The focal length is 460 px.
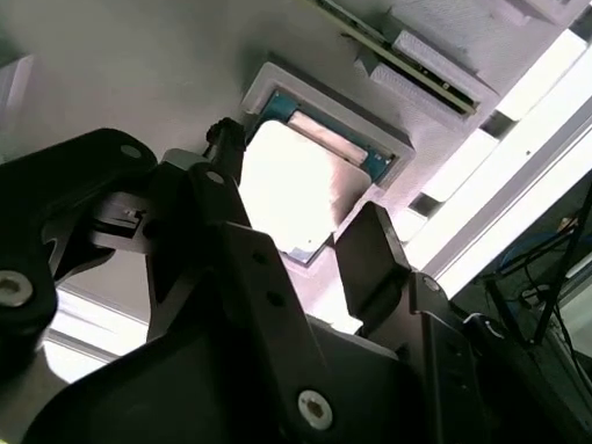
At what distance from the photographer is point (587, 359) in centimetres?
135.8

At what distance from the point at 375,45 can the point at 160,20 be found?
0.069m

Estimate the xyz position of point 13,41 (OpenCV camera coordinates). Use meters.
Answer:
(-0.093, -0.060, 0.144)

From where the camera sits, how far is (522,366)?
106mm

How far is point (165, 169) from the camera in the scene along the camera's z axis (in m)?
0.113

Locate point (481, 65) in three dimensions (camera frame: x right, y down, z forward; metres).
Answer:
(0.059, -0.050, 0.150)

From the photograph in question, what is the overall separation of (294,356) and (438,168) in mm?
118

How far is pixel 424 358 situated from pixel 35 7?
15.1 centimetres

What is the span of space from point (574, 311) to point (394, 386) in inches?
51.01

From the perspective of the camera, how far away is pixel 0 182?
0.265ft

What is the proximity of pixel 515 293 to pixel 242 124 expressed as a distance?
4.087 ft

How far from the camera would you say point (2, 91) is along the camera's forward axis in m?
0.143

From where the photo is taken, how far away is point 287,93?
5.61 inches

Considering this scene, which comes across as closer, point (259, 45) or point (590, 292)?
point (259, 45)

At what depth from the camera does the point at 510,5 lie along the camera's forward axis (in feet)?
0.449

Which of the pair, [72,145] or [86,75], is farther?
[86,75]

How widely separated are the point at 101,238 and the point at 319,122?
7.6 centimetres

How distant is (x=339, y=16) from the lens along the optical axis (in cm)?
12.4

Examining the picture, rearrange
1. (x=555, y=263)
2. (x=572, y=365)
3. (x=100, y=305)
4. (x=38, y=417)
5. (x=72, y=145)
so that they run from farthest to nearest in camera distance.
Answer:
(x=555, y=263) > (x=572, y=365) > (x=100, y=305) > (x=72, y=145) > (x=38, y=417)

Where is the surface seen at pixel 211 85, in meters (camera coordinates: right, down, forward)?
(-0.028, -0.046, 0.153)

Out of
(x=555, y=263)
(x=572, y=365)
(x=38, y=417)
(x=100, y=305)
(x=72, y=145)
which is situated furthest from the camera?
(x=555, y=263)

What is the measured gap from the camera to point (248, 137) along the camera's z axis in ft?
0.497

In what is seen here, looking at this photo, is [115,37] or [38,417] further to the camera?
[115,37]
